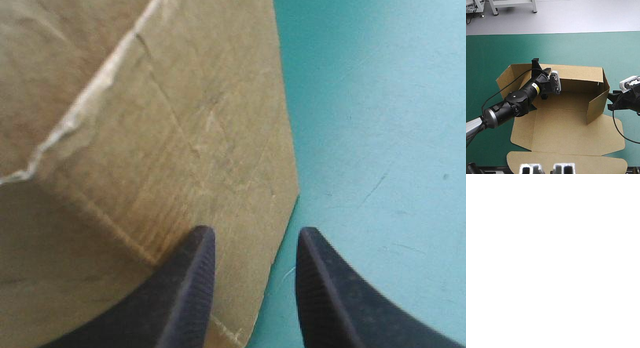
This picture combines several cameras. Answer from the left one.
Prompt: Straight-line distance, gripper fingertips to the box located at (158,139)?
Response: Approximately 5.2 centimetres

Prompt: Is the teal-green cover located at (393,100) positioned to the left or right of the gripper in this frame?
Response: Right

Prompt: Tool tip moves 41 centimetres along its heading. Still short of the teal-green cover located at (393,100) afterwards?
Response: No

